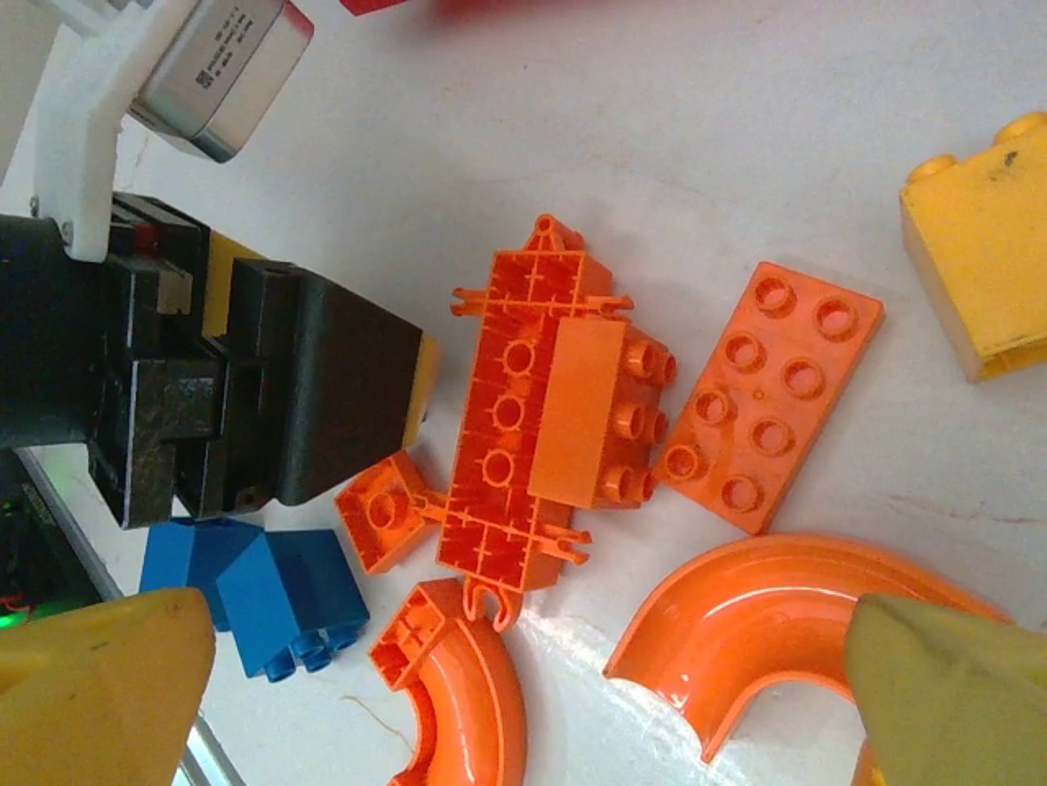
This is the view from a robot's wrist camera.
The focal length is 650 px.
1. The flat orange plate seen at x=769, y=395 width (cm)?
Measured across, the flat orange plate seen at x=769, y=395 comes to 3.2 cm.
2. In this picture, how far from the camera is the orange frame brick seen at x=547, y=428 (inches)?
The orange frame brick seen at x=547, y=428 sits 6.5 in from the camera.
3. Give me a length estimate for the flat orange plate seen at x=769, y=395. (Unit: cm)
The maximum extent of the flat orange plate seen at x=769, y=395 is roughly 6.2 cm.
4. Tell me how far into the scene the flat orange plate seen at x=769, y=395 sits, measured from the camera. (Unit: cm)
The depth of the flat orange plate seen at x=769, y=395 is 15.9 cm.
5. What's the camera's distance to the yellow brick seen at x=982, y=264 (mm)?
The yellow brick seen at x=982, y=264 appears at a camera distance of 121 mm.
